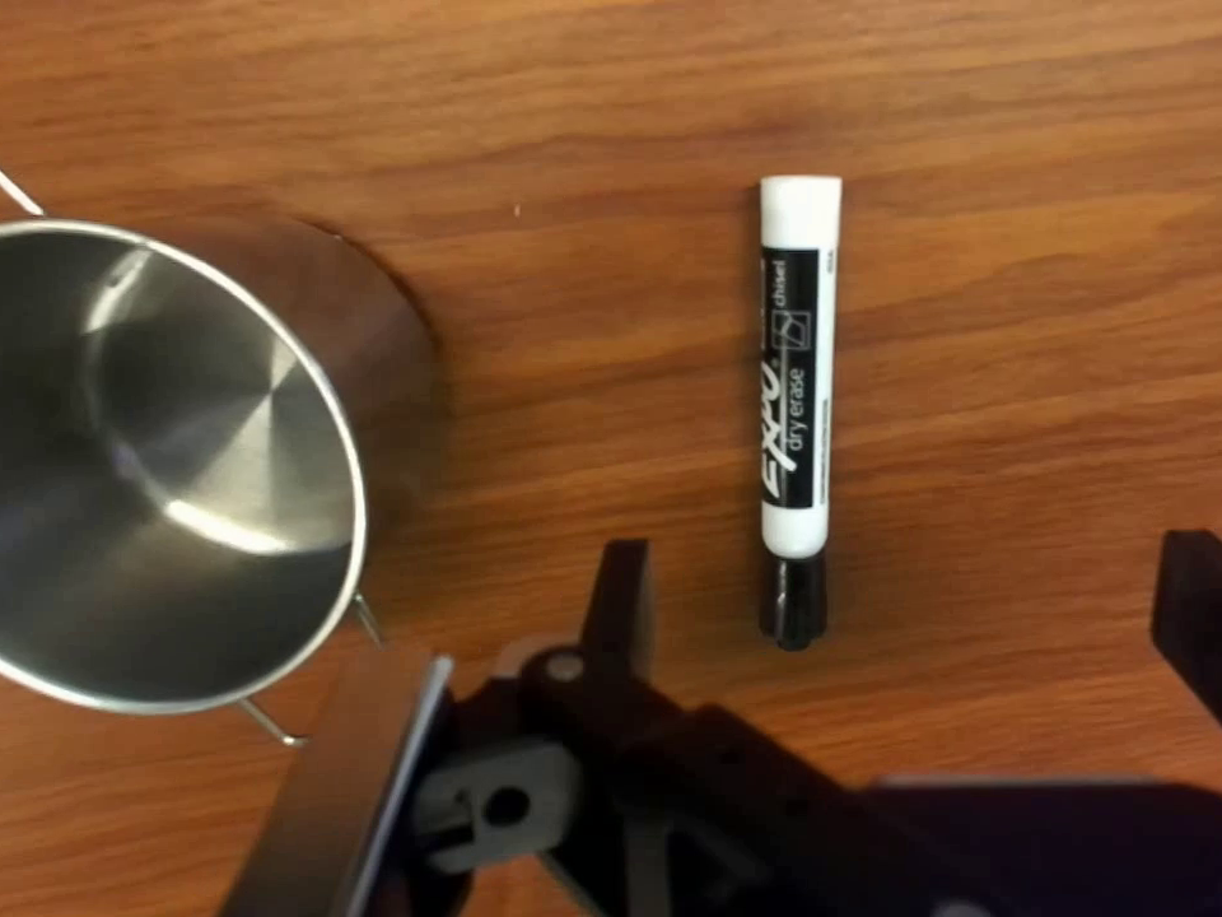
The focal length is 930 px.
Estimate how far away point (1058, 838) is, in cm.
8.6
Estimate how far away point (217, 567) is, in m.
0.239
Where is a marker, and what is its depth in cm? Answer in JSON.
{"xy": [800, 195], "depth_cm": 20.9}
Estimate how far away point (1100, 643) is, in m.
0.268
